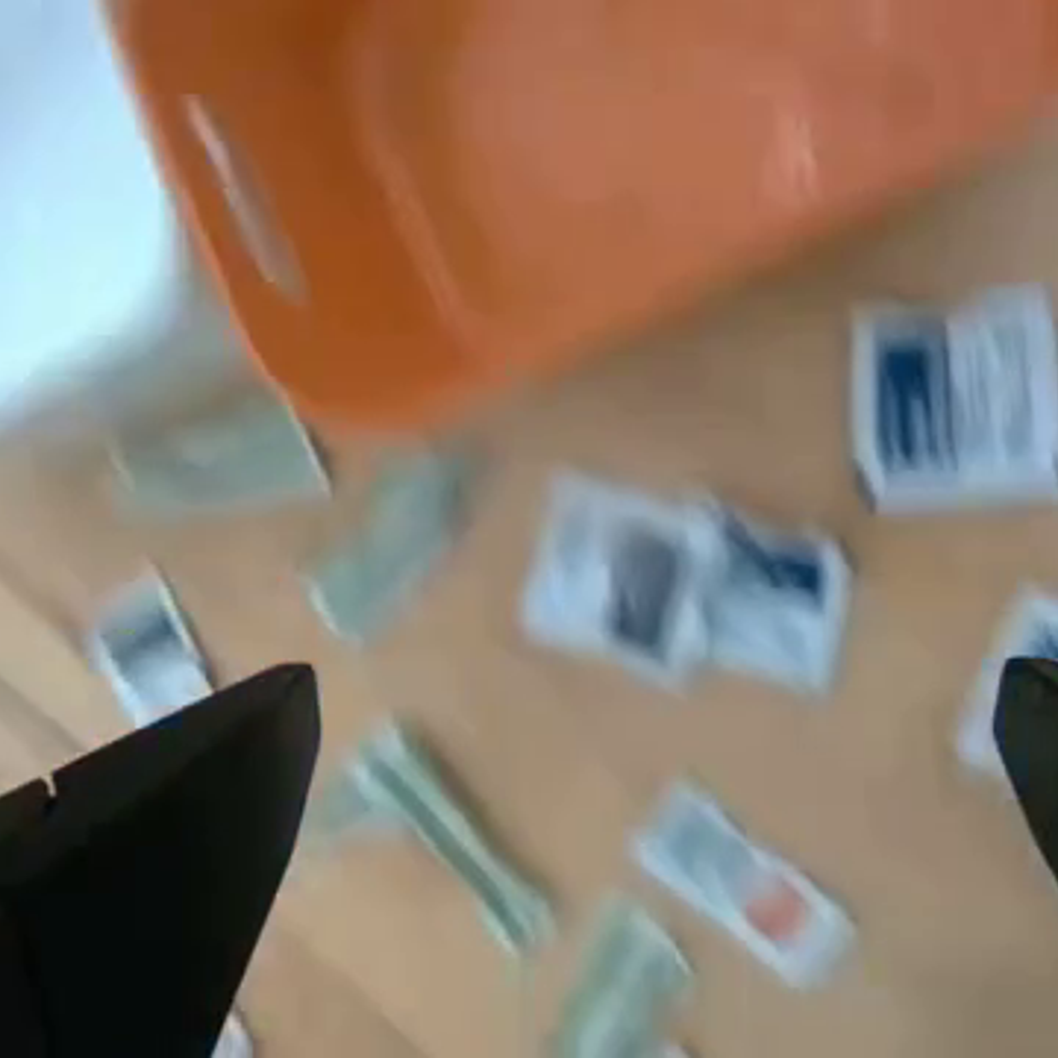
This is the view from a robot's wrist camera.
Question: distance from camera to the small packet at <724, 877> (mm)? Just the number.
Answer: 286

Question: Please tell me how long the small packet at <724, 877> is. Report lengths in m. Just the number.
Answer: 0.067

